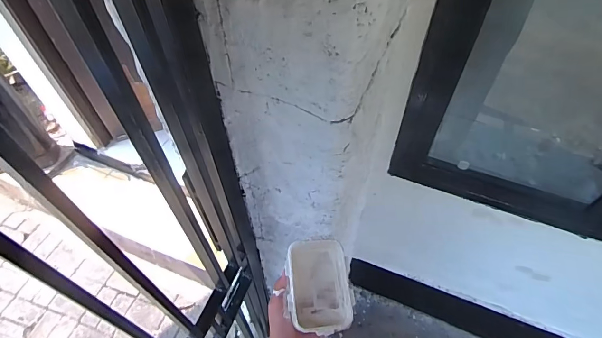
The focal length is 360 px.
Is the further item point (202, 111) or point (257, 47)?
point (202, 111)

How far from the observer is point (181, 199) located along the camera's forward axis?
2.100 ft

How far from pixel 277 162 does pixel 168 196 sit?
0.707 feet

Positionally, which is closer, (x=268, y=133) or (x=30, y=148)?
(x=268, y=133)

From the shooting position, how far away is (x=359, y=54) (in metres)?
0.468

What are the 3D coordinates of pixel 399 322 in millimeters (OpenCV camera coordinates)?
(525, 811, 1933)

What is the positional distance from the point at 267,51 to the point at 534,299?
1501 mm

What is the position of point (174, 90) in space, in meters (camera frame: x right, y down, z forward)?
(-0.192, -0.120, 0.555)

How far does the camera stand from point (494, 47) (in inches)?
63.11

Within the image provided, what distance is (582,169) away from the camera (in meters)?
1.887

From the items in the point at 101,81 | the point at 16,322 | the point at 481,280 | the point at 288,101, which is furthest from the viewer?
the point at 16,322

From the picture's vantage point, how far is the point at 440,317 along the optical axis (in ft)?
6.298

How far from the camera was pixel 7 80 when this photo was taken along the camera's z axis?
200.9 cm

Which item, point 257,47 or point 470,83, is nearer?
point 257,47

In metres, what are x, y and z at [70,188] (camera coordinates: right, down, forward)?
(-1.321, 0.108, 2.154)

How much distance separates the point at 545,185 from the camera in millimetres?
1896

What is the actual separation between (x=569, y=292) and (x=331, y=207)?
3.590 feet

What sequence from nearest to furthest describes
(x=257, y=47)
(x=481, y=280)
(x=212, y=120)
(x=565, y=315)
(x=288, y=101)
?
(x=257, y=47) < (x=288, y=101) < (x=212, y=120) < (x=565, y=315) < (x=481, y=280)

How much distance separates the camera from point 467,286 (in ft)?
5.328

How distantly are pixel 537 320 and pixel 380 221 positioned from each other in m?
0.757

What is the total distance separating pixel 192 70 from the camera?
569mm

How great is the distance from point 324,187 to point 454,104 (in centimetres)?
139.0

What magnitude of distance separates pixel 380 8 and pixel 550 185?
1.942 m
